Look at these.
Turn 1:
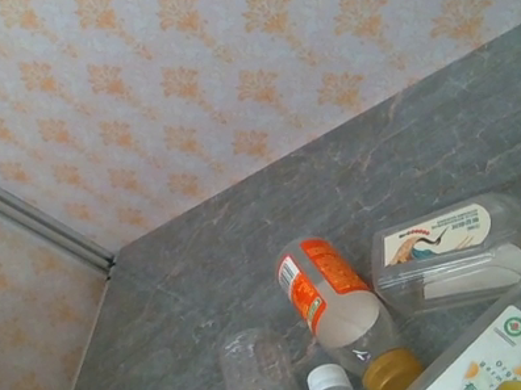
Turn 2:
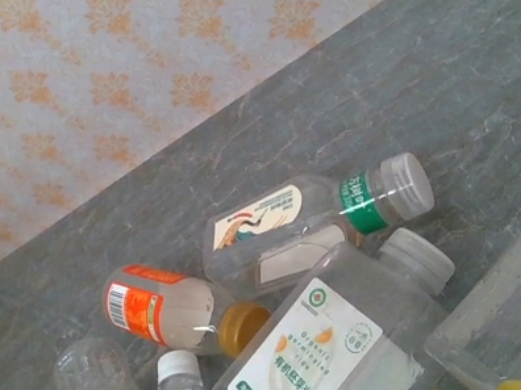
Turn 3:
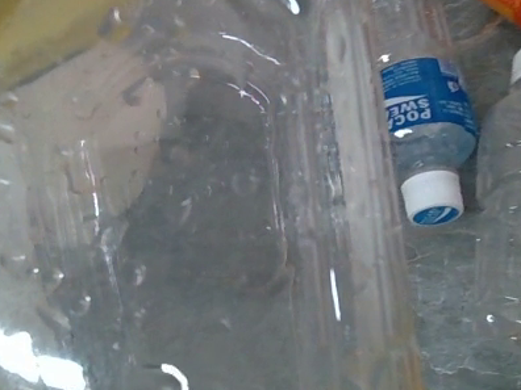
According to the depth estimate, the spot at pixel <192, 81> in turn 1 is 61 cm from the camera.
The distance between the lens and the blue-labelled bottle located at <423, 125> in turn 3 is 29 cm.
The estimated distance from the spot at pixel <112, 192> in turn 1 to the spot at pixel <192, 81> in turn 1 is 27 cm.
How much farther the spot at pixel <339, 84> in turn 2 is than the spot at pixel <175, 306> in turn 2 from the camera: 11 cm.
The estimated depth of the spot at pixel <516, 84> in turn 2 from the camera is 36 cm.
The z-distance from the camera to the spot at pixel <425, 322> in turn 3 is 30 cm.
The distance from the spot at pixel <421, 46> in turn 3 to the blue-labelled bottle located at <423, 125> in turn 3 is 5 cm.
